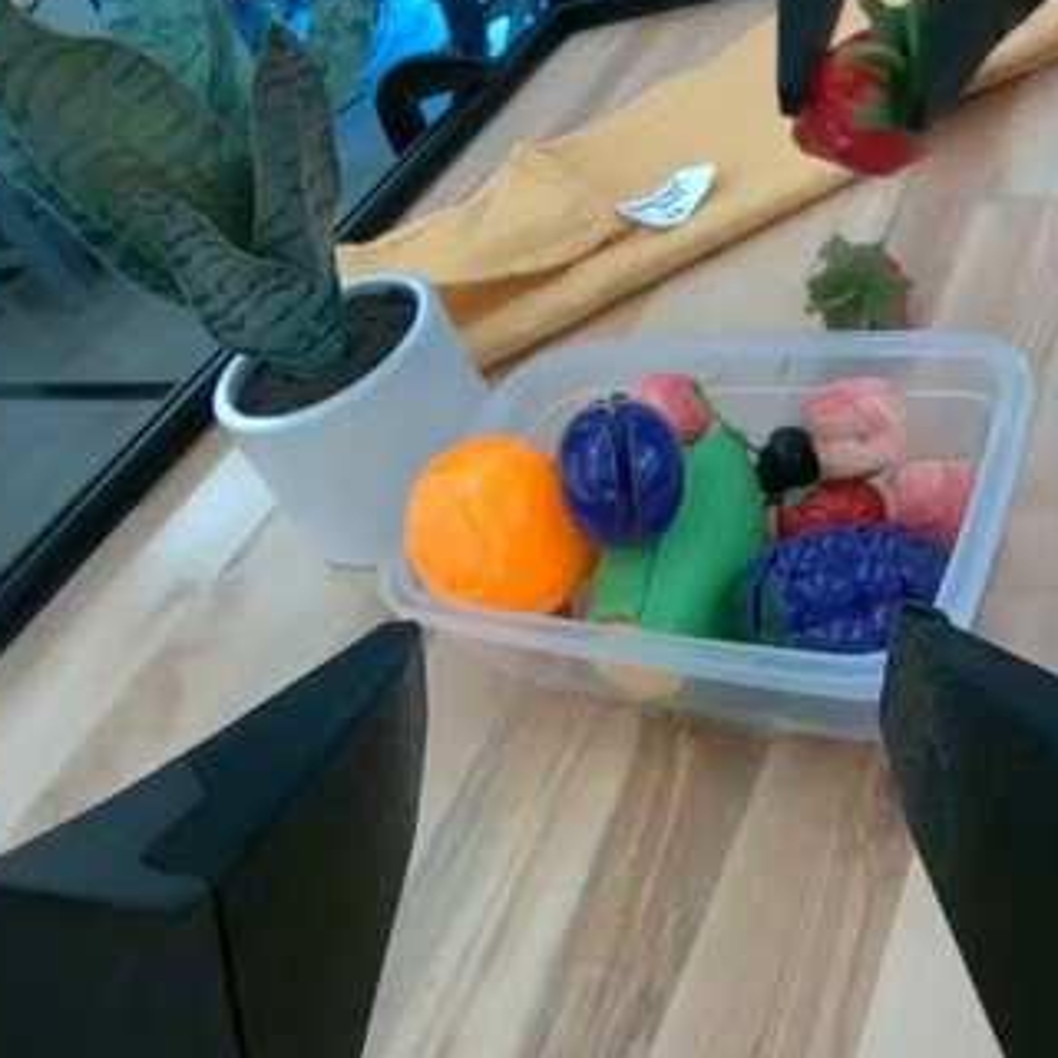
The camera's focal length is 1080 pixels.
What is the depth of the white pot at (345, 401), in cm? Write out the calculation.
True span ≈ 8.7 cm
Edge pixels: (270, 485), (465, 355)
Apparent span = √((465 - 270)² + (485 - 355)²) = 234 px
Distance = focal length × true span / apparent span = 1080 × 8.7 / 234 = 40.2 cm
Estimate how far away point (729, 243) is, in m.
0.491
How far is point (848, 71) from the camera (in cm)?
22.9
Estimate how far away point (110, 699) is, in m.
0.426
